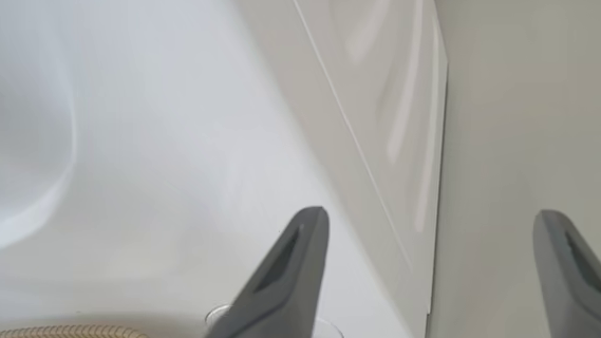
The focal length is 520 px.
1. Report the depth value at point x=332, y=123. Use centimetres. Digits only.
27.4
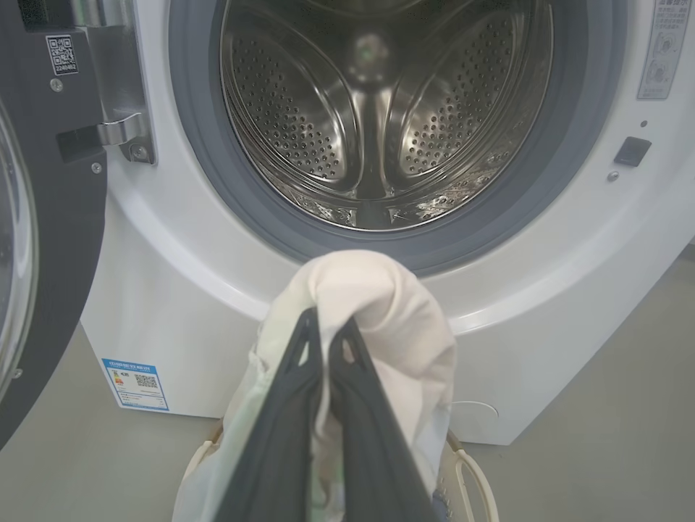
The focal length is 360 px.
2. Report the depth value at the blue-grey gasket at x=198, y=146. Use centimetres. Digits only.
28.7
